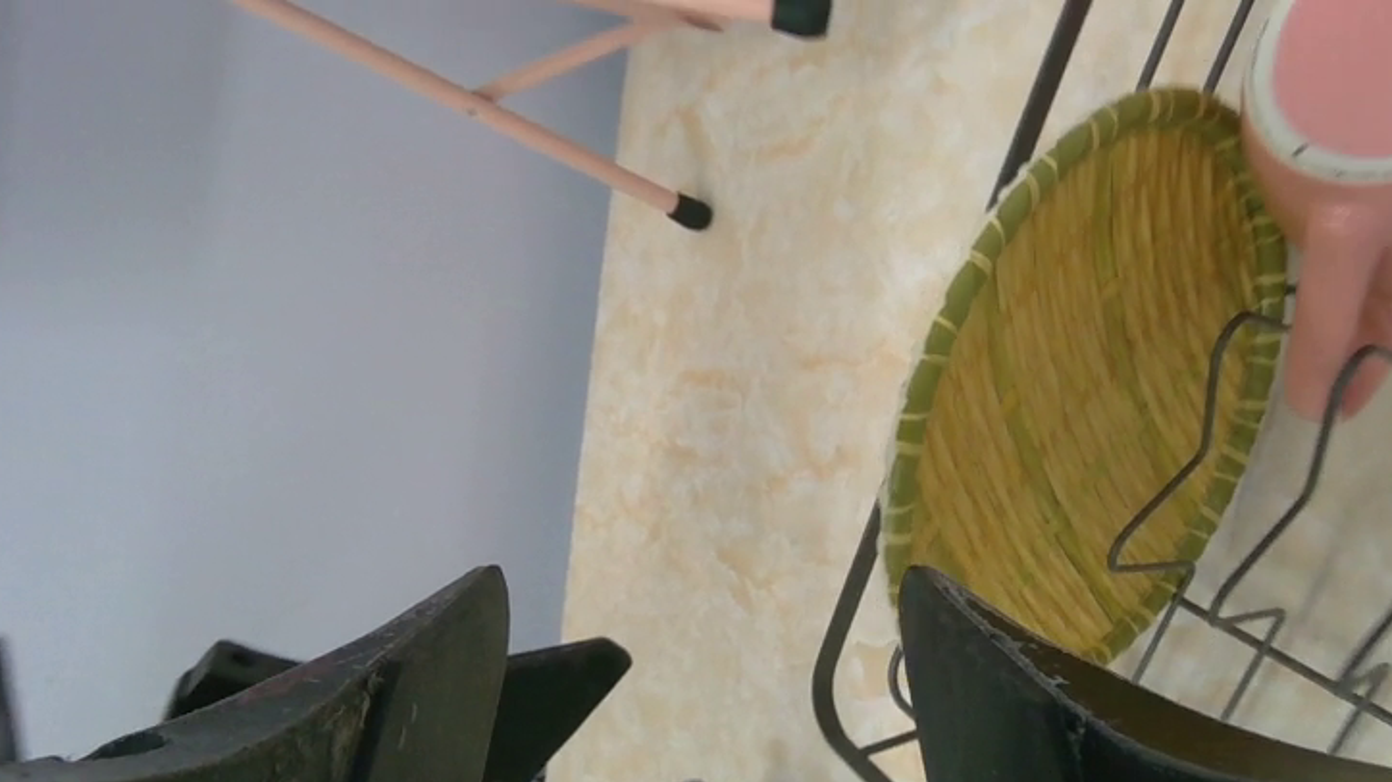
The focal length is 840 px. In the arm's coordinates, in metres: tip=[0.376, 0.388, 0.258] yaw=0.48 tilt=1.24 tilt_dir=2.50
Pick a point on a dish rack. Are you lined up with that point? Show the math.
Dish rack: at (1352, 684)
Going straight down, the gripper lands at: (1228, 590)
Error right in the picture ≈ 0.035 m
Error up in the picture ≈ -0.031 m
Picture right, in the arm's axes = (cos(yaw), sin(yaw)) = (cos(0.48), sin(0.48)) = (0.887, 0.462)
Picture up, in the arm's axes = (-sin(yaw), cos(yaw)) = (-0.462, 0.887)
Move = error right · picture right + error up · picture up = 0.035 · (0.887, 0.462) + (-0.031) · (-0.462, 0.887) = (0.045, -0.011) m
New position = tip + move = (0.376, 0.388) + (0.045, -0.011) = (0.421, 0.377) m
Length of the move = √(0.045² + (-0.011)²) = 0.046 m
Lined up (within 0.02 m)? 0.046 ≥ 0.02, so no
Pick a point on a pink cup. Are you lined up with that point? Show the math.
Pink cup: at (1391, 95)
Going straight down, the gripper lands at: (1228, 590)
Error right in the picture ≈ 0.085 m
Error up in the picture ≈ 0.097 m
Picture right, in the arm's axes = (cos(yaw), sin(yaw)) = (cos(0.48), sin(0.48)) = (0.887, 0.462)
Picture up, in the arm's axes = (-sin(yaw), cos(yaw)) = (-0.462, 0.887)
Move = error right · picture right + error up · picture up = 0.085 · (0.887, 0.462) + 0.097 · (-0.462, 0.887) = (0.031, 0.125) m
New position = tip + move = (0.376, 0.388) + (0.031, 0.125) = (0.407, 0.513) m
Length of the move = √(0.031² + 0.125²) = 0.129 m
Lined up (within 0.02 m)? 0.129 ≥ 0.02, so no
